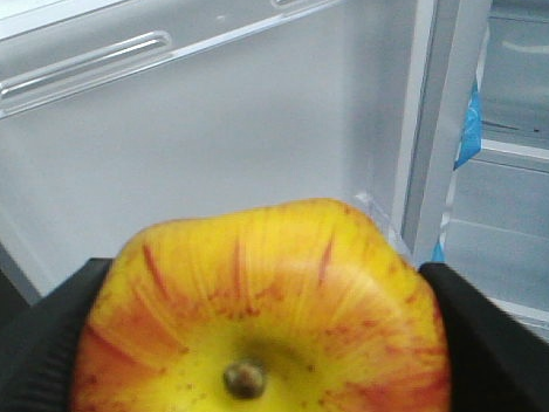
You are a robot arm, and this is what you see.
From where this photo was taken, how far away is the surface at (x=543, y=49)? 103.0 cm
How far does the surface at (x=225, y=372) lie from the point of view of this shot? 9.2 cm
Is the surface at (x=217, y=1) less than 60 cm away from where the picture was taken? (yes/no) Yes
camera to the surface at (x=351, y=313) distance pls 9.0 cm
